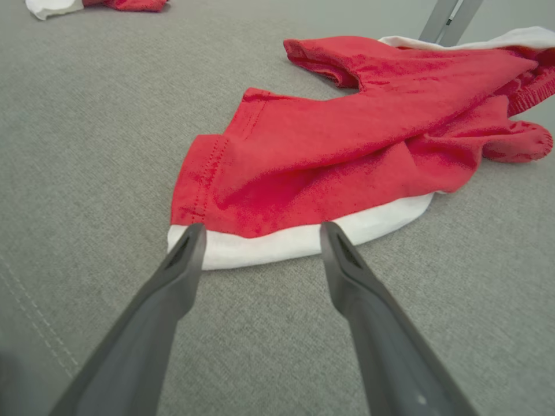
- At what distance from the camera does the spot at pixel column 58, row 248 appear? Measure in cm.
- 14.6 cm
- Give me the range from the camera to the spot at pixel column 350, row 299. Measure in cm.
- 8.3 cm
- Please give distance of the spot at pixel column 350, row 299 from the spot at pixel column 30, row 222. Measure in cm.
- 18.0 cm
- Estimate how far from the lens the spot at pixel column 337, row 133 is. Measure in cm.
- 18.4 cm
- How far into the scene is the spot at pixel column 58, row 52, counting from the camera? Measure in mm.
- 252 mm
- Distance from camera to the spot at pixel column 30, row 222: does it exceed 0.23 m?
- no
